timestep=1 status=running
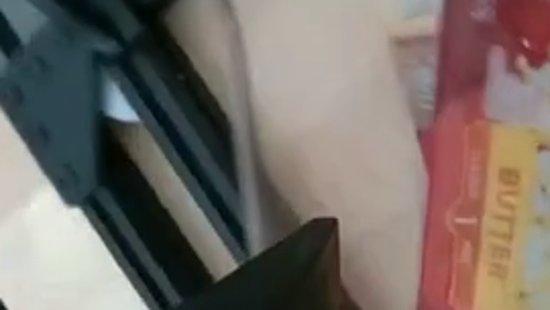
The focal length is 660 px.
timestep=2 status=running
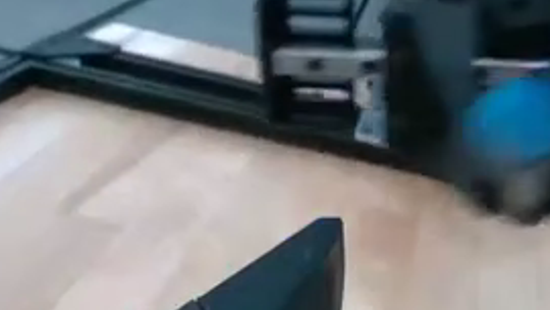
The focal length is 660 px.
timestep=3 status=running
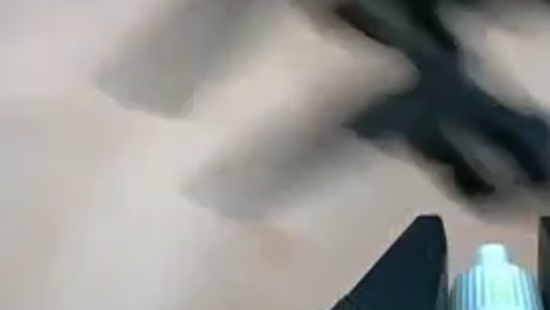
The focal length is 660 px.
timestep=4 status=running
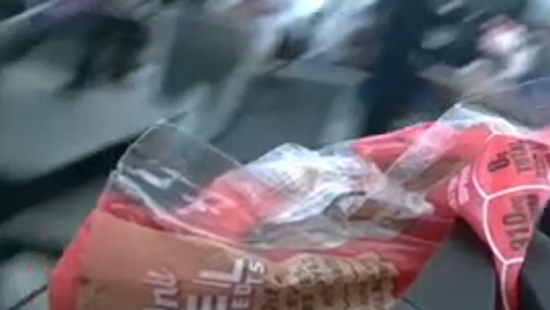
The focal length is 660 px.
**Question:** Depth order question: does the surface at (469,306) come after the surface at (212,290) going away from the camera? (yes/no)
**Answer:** no

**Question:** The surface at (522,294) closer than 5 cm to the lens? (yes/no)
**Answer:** no

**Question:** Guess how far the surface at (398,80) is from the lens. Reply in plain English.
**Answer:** 65.4 cm or so.

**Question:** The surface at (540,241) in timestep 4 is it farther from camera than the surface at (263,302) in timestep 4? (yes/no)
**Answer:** no

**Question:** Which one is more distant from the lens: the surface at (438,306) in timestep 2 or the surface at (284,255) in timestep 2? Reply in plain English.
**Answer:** That would be the surface at (438,306) in timestep 2.

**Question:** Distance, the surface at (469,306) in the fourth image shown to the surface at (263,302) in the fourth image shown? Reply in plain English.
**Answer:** Straight line: 4.8 cm.

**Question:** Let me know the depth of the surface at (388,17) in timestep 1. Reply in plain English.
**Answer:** Close to 21.4 cm.

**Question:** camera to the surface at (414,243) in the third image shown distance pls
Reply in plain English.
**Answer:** 9.4 cm from the camera.

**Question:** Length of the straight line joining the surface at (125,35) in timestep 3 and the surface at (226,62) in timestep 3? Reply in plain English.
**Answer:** My estimate is 5.8 cm.

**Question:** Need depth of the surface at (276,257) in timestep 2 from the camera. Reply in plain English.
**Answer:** Estimated at 9.1 cm.

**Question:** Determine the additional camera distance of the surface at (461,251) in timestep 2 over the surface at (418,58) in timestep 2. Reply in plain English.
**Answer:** About 24.4 cm.

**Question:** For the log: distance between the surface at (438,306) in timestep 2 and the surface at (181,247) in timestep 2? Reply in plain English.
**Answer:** They're about 16.6 cm apart.

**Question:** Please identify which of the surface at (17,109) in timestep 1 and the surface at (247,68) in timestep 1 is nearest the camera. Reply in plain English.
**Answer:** The surface at (247,68) in timestep 1 is the nearer one.

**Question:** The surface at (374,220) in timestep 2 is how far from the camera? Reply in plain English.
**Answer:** I'd estimate 48.4 cm.

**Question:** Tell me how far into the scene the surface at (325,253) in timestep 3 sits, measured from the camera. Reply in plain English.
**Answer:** It's 32.7 cm away.

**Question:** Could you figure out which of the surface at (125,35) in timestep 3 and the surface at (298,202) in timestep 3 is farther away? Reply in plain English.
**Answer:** The surface at (125,35) in timestep 3.

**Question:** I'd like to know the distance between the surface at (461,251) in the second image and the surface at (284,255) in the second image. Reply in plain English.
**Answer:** Approximately 39.5 cm.

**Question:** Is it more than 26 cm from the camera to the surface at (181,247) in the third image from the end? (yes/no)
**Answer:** yes

